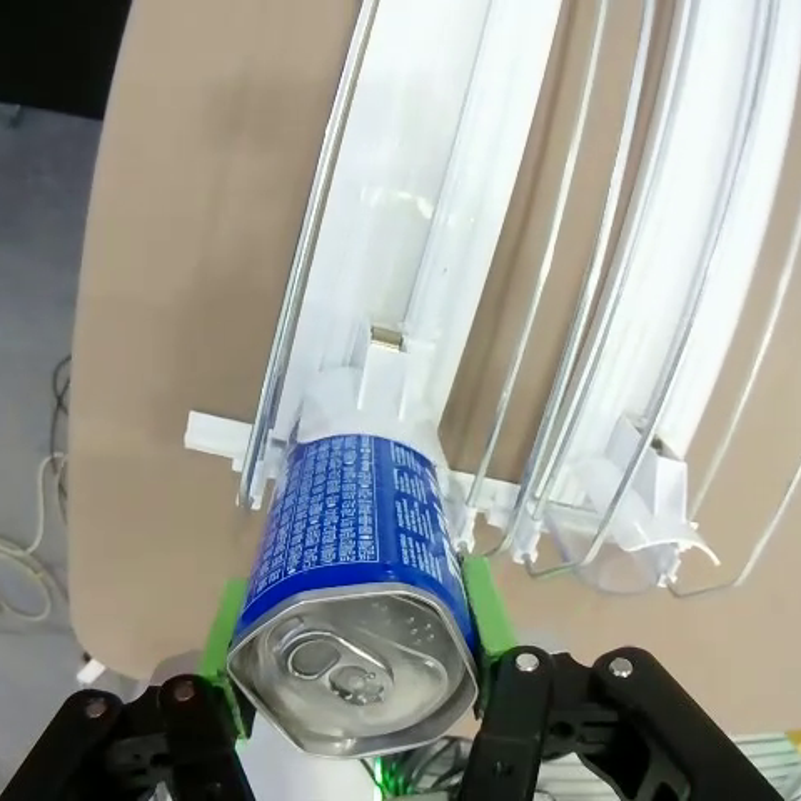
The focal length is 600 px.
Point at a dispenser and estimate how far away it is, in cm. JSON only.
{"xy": [598, 301], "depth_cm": 22.4}
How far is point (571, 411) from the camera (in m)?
0.239
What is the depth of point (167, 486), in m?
0.265
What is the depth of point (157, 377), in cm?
24.5
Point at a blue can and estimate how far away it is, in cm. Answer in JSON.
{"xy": [361, 576], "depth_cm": 11.2}
